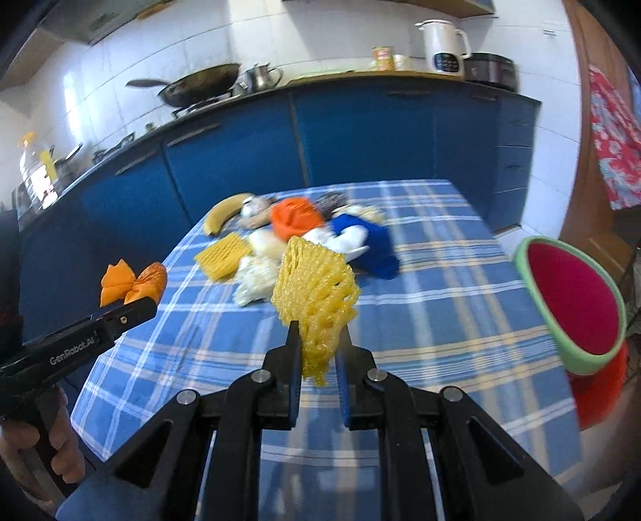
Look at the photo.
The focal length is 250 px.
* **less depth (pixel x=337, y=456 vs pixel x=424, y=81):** pixel x=337, y=456
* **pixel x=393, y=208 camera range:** 38.7 cm
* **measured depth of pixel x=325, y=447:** 14.1 cm
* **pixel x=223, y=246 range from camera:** 35.1 cm
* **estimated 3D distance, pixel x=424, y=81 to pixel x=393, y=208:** 57.4 cm
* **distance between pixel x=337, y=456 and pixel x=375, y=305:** 14.8 cm
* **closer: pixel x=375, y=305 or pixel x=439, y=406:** pixel x=439, y=406
